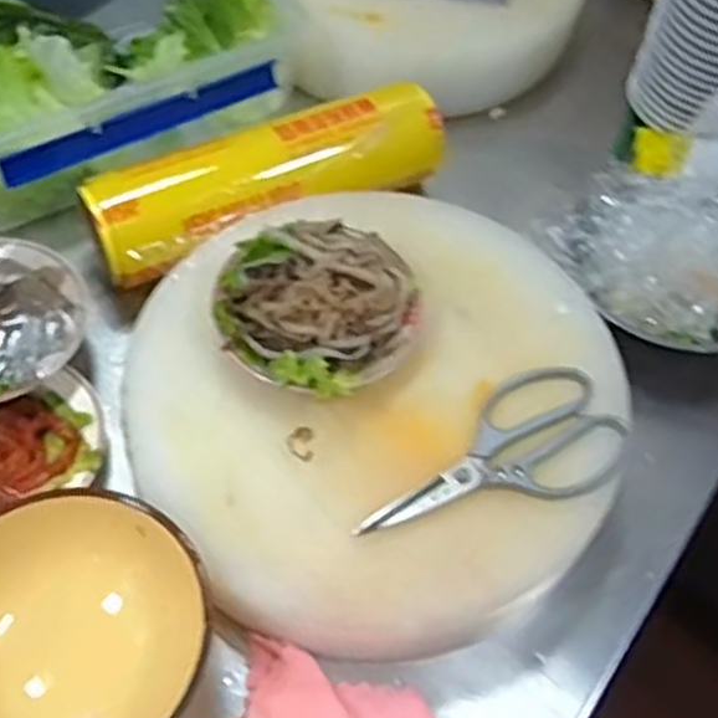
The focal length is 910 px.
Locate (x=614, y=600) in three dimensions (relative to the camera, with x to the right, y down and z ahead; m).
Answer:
(0.180, 0.170, 0.653)

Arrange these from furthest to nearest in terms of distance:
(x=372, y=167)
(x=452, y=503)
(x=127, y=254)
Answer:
(x=372, y=167), (x=127, y=254), (x=452, y=503)

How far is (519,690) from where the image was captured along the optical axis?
60.4cm

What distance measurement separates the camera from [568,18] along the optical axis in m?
0.92

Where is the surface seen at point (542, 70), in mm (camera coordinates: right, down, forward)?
(185, -292, 916)

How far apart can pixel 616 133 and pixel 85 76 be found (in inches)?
19.90

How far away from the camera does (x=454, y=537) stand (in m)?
0.59

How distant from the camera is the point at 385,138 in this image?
0.77m

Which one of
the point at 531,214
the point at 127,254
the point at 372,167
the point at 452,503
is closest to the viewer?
the point at 452,503

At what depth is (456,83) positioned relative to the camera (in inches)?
34.90

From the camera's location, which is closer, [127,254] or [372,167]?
[127,254]

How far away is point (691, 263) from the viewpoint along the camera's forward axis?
726mm

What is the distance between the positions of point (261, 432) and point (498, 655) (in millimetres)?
217

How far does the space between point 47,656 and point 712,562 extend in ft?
3.73

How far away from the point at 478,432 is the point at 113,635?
0.887 feet

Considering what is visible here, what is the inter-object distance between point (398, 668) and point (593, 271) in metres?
0.34

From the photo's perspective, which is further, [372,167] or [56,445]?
[372,167]

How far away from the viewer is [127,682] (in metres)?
0.57

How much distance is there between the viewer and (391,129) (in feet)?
2.54

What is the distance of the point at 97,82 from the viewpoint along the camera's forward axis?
2.729ft

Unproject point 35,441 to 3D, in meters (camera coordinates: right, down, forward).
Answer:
(-0.233, 0.059, 0.658)

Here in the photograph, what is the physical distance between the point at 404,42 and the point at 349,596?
0.54 metres

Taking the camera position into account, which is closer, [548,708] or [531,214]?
[548,708]
